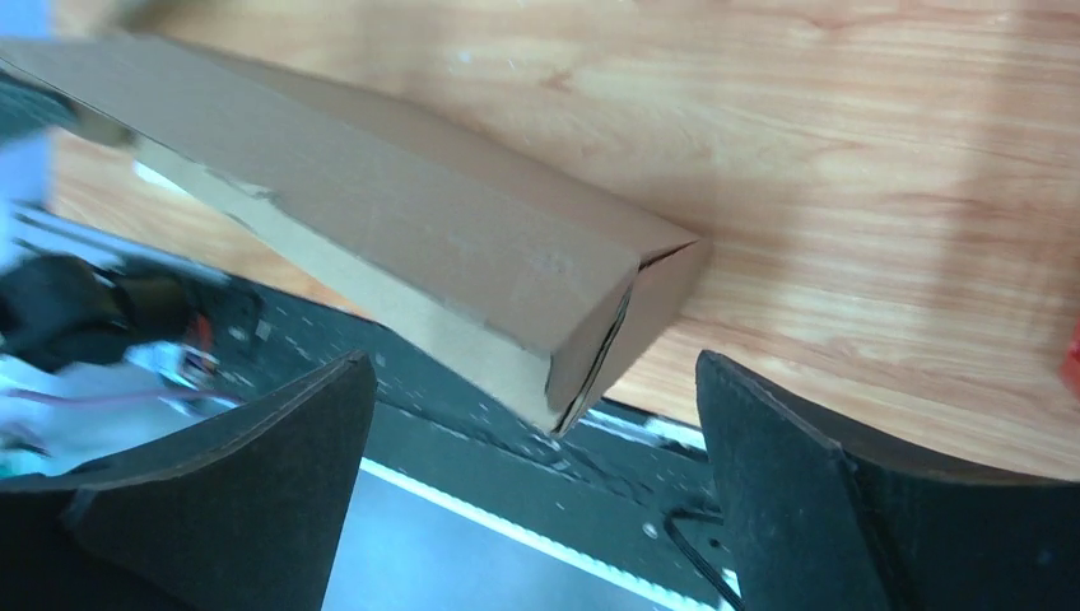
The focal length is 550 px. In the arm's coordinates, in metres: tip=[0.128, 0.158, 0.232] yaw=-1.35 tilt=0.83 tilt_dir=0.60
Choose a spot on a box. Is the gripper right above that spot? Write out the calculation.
Box: at (515, 270)
Where the gripper would land: (512, 368)
Offset right in the image ~ -0.006 m
Offset up in the image ~ 0.026 m
Image right, in the arm's axes = (cos(yaw), sin(yaw)) = (cos(-1.35), sin(-1.35)) = (0.219, -0.976)
Image up, in the arm's axes = (-sin(yaw), cos(yaw)) = (0.976, 0.219)
Move = offset right * image right + offset up * image up = -0.006 * (0.219, -0.976) + 0.026 * (0.976, 0.219) = (0.024, 0.012) m
Target = tip + move = (0.128, 0.158) + (0.024, 0.012) = (0.152, 0.170) m
Distance to move = sqrt(0.024**2 + 0.012**2) = 0.027 m
Lined up (within 0.02 m)? 0.027 >= 0.02, so no
